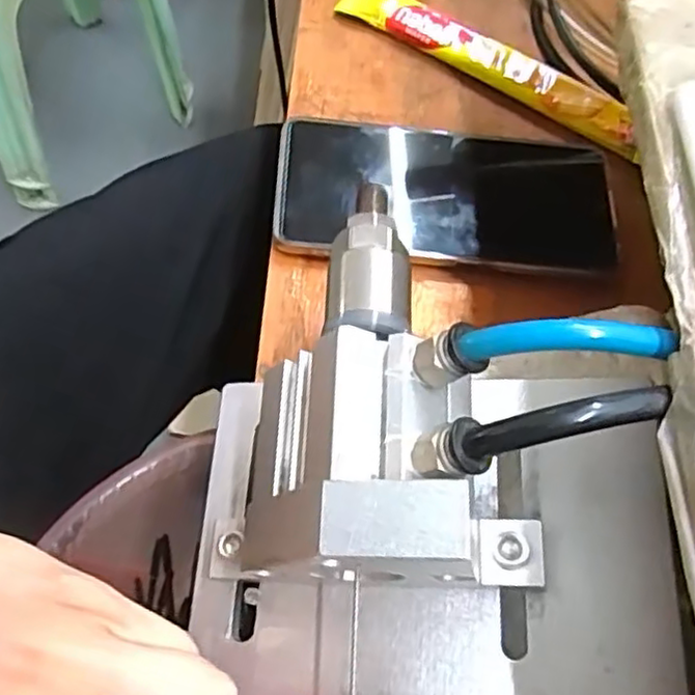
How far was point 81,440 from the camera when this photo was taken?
1.350ft

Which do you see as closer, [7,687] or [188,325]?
[7,687]

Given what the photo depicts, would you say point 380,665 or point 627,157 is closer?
point 380,665

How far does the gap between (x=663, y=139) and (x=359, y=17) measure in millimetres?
245

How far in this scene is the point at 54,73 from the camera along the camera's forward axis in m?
1.464

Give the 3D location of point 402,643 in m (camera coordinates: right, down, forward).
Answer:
(0.018, 0.094, 0.224)

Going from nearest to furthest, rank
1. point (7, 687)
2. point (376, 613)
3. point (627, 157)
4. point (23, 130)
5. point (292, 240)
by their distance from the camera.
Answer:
point (7, 687)
point (376, 613)
point (292, 240)
point (627, 157)
point (23, 130)

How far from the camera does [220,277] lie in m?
0.416

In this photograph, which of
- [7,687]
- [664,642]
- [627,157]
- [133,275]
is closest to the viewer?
[7,687]

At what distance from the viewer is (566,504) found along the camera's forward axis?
23.2 cm

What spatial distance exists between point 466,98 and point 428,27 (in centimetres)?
4.4

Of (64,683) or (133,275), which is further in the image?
(133,275)

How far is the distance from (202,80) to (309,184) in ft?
4.500

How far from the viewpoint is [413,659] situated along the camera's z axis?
0.221 metres

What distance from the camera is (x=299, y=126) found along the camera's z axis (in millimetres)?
353

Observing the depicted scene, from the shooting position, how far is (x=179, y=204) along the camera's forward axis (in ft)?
1.412

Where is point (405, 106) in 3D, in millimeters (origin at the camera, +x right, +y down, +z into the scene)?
(31, -129, 375)

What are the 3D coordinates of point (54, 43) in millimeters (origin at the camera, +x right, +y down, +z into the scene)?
(-601, -624, 1440)

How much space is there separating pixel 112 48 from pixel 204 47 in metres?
0.197

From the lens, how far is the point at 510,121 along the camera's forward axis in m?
0.382

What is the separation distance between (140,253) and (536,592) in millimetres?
305

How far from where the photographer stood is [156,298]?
0.417 metres

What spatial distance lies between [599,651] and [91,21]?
5.036 ft
